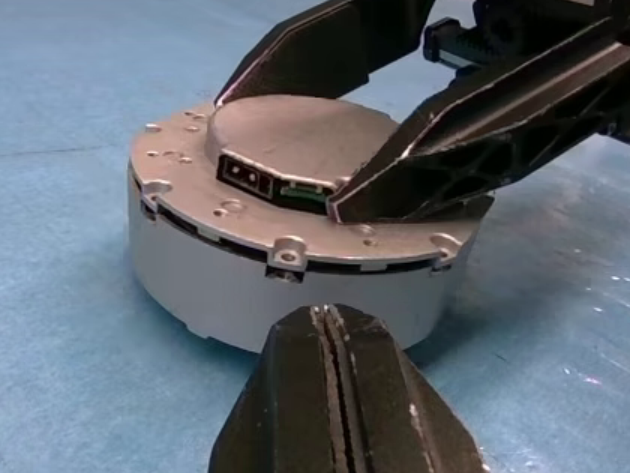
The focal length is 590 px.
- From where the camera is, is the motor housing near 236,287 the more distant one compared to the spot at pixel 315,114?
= No.
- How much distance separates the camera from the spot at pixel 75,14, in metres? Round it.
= 0.35
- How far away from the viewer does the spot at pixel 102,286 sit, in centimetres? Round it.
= 15
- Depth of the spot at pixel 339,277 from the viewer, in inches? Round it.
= 5
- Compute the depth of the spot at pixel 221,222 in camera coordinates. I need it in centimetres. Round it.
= 12
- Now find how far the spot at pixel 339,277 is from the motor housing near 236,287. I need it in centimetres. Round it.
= 2
